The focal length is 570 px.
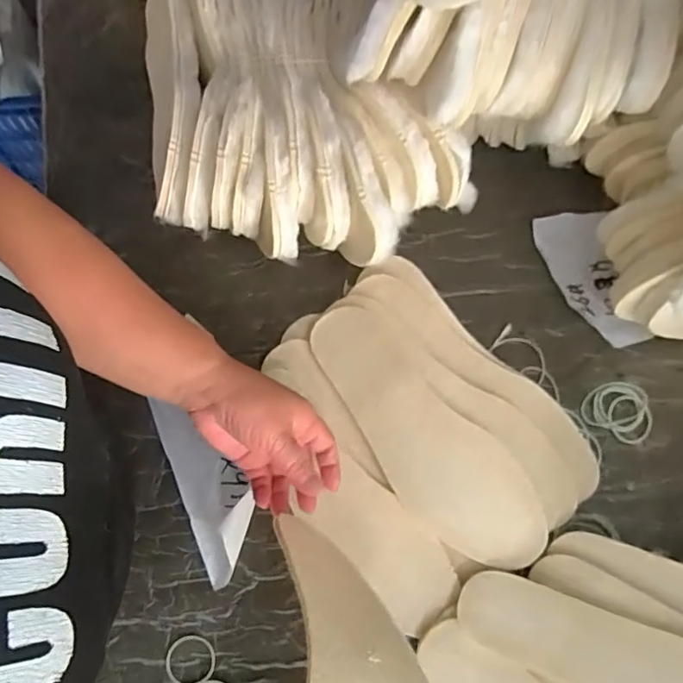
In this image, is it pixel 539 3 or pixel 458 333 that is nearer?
pixel 539 3

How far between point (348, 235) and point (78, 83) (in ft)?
1.110

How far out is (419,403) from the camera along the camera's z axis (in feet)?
1.685

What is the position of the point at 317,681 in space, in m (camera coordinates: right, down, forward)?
(-0.014, 0.205, 0.318)

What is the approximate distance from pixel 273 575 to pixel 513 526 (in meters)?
0.209

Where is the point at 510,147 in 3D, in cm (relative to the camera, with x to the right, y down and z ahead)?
(16.1, -18.3, 61.9)

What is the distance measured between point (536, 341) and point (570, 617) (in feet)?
0.822

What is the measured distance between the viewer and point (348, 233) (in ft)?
1.747

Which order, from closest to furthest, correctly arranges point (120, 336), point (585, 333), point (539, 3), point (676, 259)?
point (120, 336) → point (539, 3) → point (676, 259) → point (585, 333)

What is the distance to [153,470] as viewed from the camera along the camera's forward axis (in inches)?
19.61

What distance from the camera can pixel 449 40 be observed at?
0.486 metres

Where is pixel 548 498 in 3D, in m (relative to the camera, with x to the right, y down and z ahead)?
(0.172, 0.135, 0.488)

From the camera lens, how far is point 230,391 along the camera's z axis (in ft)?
1.328

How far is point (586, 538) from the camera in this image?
1.526 ft

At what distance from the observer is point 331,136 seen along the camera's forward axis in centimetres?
51.9

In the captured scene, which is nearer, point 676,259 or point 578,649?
point 578,649

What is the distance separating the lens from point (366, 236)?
20.25 inches

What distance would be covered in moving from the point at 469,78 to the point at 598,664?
0.450 m

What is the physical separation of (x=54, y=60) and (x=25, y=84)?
27.4 cm

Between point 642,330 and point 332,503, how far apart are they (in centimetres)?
33.1

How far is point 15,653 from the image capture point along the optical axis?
198 millimetres

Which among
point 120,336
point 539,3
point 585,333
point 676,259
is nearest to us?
point 120,336

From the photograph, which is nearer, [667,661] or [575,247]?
[667,661]
